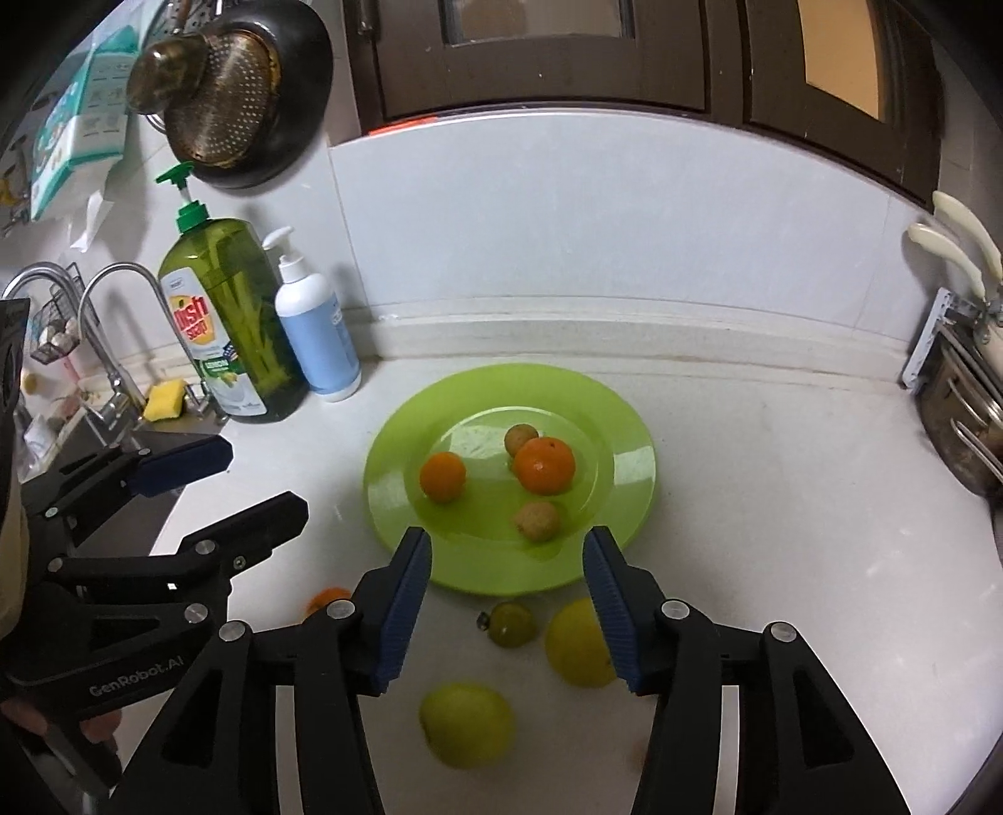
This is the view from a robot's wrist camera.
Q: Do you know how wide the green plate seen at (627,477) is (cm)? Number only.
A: 21
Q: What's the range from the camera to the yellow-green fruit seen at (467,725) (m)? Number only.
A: 0.14
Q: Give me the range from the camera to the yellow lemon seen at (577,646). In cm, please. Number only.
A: 17
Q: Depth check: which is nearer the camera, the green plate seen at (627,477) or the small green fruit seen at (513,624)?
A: small green fruit
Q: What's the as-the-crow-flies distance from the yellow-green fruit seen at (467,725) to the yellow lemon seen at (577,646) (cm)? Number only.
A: 7
